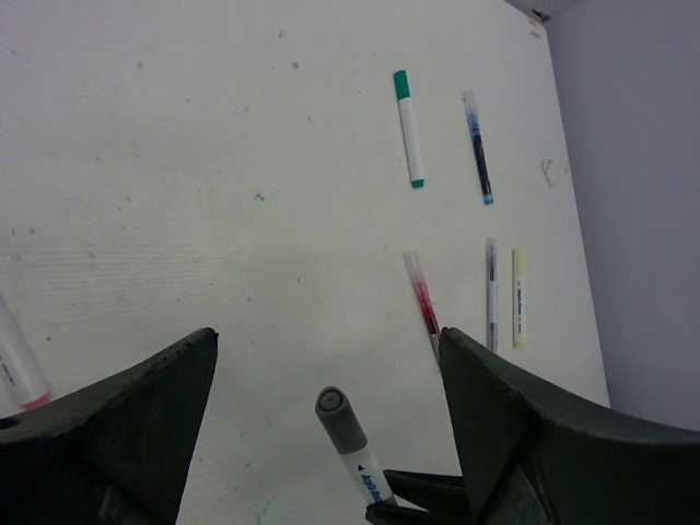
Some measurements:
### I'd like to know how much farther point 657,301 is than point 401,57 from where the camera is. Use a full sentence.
The front-to-back separation from point 401,57 back to point 657,301 is 20.8 centimetres.

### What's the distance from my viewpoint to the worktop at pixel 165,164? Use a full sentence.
By my estimate, the worktop at pixel 165,164 is 27.8 centimetres from the camera.

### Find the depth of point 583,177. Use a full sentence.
The z-distance from the camera to point 583,177 is 73.5 centimetres.

